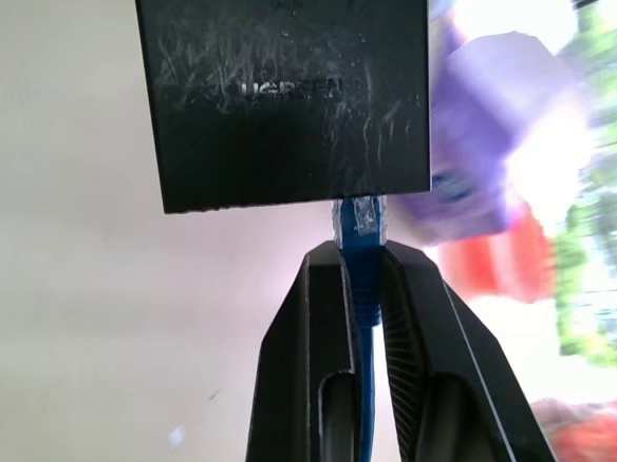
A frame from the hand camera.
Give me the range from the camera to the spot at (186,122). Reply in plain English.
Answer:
The distance between the camera and the spot at (186,122) comes out to 7 centimetres.
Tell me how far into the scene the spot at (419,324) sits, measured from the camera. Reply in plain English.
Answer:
By my estimate, the spot at (419,324) is 6 centimetres from the camera.
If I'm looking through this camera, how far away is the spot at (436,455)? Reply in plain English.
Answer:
The spot at (436,455) sits 6 centimetres from the camera.
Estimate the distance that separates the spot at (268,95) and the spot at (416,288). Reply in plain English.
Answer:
The distance separating the spot at (268,95) and the spot at (416,288) is roughly 4 centimetres.
